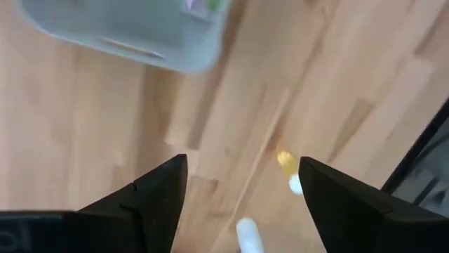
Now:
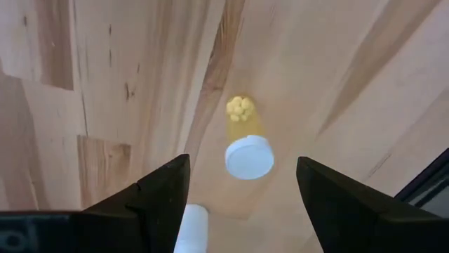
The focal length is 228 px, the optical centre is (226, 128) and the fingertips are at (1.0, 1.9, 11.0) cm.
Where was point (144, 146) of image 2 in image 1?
[226, 182]
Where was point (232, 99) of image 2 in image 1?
[281, 152]
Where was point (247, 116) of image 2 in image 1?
[288, 162]
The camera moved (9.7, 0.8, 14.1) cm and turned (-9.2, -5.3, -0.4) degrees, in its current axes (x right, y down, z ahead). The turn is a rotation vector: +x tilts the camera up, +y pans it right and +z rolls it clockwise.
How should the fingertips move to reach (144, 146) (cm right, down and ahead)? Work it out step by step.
Same point in image 1: (226, 182)
Lens distortion: small
Without the rotation = (226, 182) rotated by (9.2, 5.3, 0.4) degrees = (247, 145)
Shift in x = 247 − 144 = 103 px
Pixels from centre = 247 − 226 = 21 px
Depth = (focal length × move right − pixels from centre × move ahead) ÷ shift = (228 × 9.7 − 21 × 14.1) ÷ 103 = (2211.6 − 296.1) ÷ 103 = 1915.5 ÷ 103 = 18.6 cm
Right of the camera = (x − centre x) × depth ÷ focal length = (144 − 226) × 18.6 ÷ 228 = -6.7 cm
Down from the camera = (y − centre y) × depth ÷ focal length = (146 − 128) × 18.6 ÷ 228 = 1.5 cm
From the fingertips = (right, down, depth) − fingertips = (-6.7, 1.5, 18.6) − (1.0, 1.9, 11.0) = (-7.7, -0.4, 7.6) cm
Is that point where the fingertips would close? no
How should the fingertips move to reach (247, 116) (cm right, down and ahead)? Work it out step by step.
Same point in image 1: (288, 162)
Lens distortion: small
Without the rotation = (288, 162) rotated by (9.2, 5.3, 0.4) degrees = (310, 126)
Shift in x = 310 − 247 = 63 px
Pixels from centre = 310 − 226 = 84 px
Depth = (focal length × move right − pixels from centre × move ahead) ÷ shift = (228 × 9.7 − 84 × 14.1) ÷ 63 = (2211.6 − 1184.4) ÷ 63 = 1027.2 ÷ 63 = 16.3 cm
Right of the camera = (x − centre x) × depth ÷ focal length = (247 − 226) × 16.3 ÷ 228 = 1.5 cm
Down from the camera = (y − centre y) × depth ÷ focal length = (116 − 128) × 16.3 ÷ 228 = -0.9 cm
From the fingertips = (right, down, depth) − fingertips = (1.5, -0.9, 16.3) − (1.0, 1.9, 11.0) = (0.5, -2.8, 5.3) cm
Is that point where the fingertips would close? no
